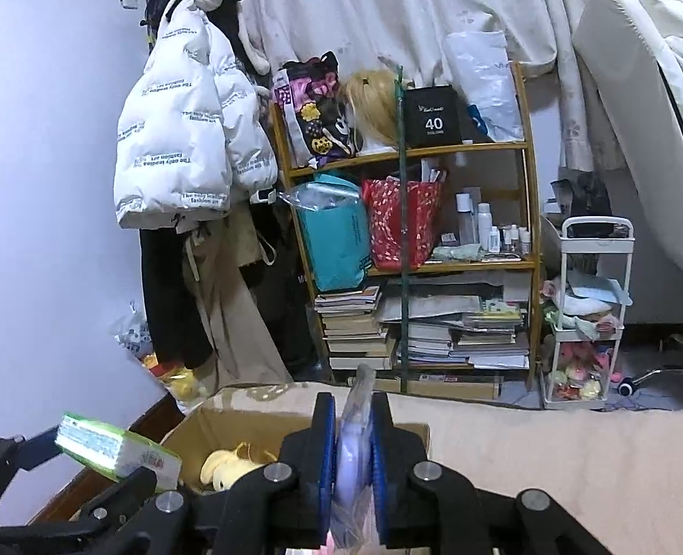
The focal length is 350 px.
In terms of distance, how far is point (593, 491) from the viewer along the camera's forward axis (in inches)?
9.33

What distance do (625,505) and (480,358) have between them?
0.81 m

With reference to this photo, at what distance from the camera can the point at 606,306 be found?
698 mm

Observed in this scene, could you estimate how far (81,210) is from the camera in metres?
0.92

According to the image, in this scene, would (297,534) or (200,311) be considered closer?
(297,534)

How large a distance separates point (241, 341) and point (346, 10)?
1.17 meters

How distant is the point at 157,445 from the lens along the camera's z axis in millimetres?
164

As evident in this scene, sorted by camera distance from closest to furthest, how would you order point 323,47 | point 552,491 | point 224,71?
1. point 552,491
2. point 224,71
3. point 323,47

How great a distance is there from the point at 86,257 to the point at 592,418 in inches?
52.45

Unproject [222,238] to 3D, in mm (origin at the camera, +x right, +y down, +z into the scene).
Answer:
(-360, -124, 1021)

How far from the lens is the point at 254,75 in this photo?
3.419 feet

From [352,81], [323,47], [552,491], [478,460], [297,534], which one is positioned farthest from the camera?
[323,47]

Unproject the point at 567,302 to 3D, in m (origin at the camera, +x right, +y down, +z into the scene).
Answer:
(0.561, 0.050, 0.745)

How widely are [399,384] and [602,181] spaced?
2.741 feet

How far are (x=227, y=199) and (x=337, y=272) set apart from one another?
14.82 inches

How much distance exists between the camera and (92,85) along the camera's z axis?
893 mm

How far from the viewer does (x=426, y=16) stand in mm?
829

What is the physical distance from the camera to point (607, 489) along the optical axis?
231mm

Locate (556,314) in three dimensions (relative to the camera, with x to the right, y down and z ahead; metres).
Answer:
(0.528, 0.080, 0.746)

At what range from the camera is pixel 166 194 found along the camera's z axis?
2.222 feet

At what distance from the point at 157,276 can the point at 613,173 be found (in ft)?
4.75

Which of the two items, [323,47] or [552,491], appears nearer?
[552,491]
